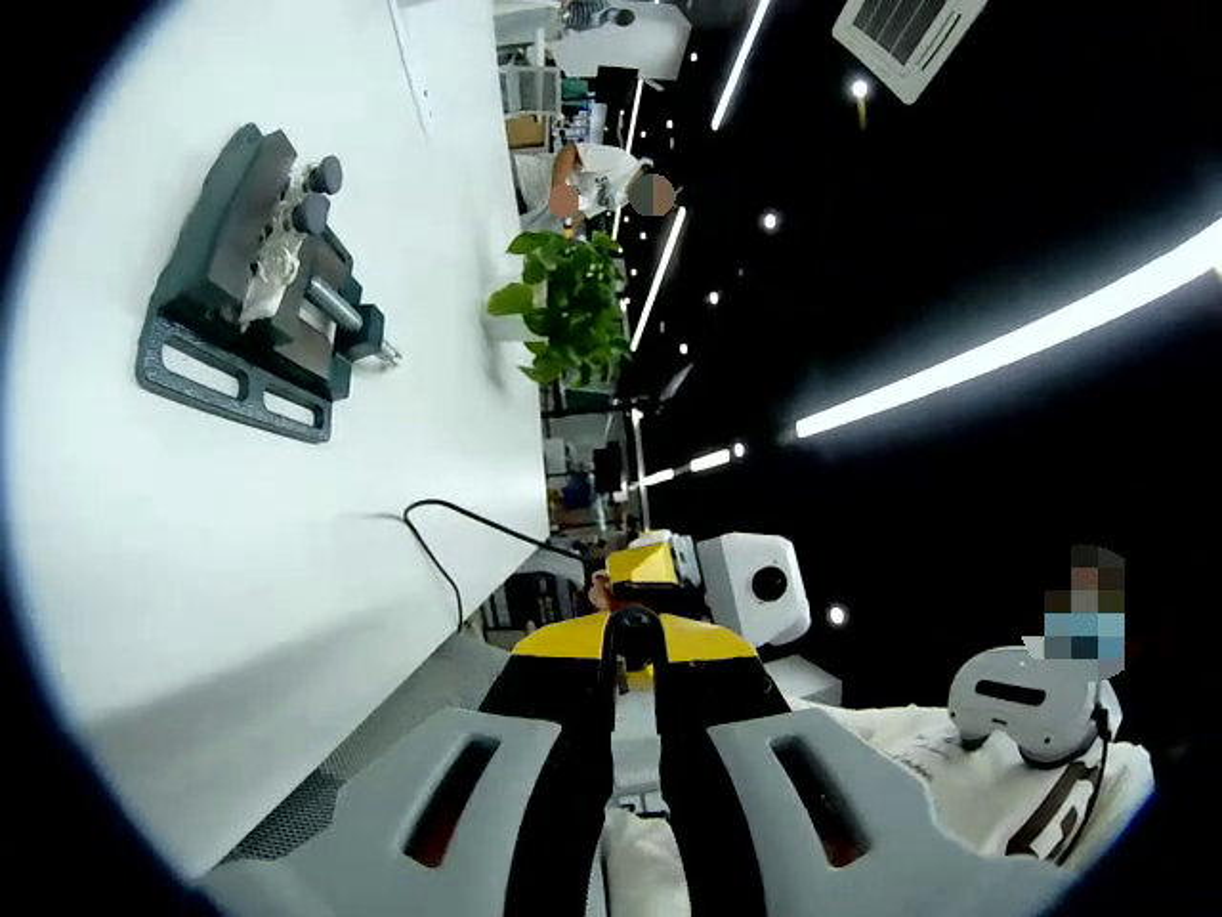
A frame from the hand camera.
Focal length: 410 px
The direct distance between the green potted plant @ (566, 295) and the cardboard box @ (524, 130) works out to 459.1 cm.
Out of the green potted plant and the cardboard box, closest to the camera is the green potted plant.
